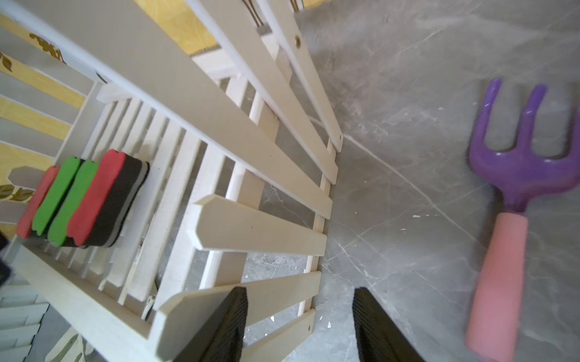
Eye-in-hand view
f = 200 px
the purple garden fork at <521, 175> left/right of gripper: right
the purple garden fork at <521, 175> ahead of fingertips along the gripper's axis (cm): 9.5
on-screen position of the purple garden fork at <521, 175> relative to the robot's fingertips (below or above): above
